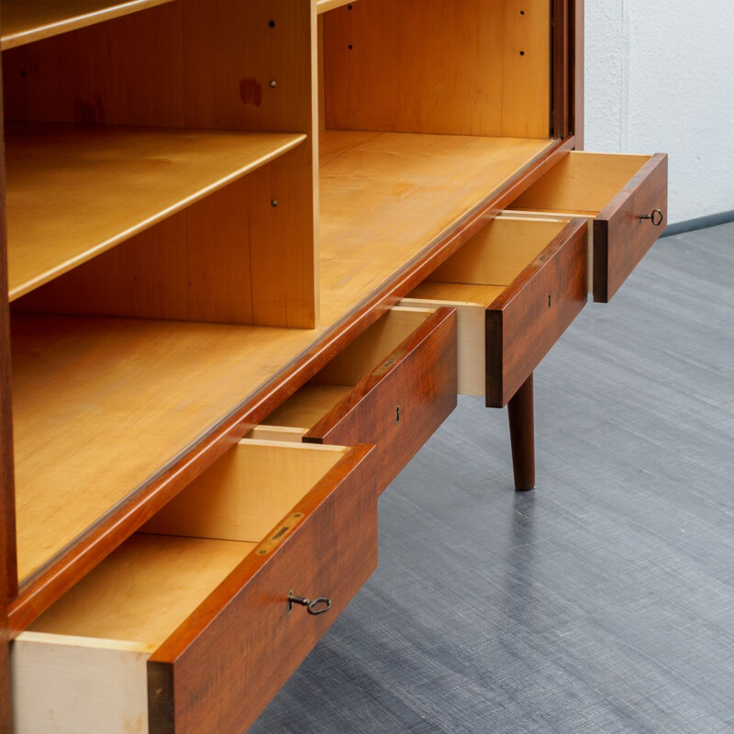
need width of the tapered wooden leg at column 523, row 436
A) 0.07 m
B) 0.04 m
B) 0.04 m
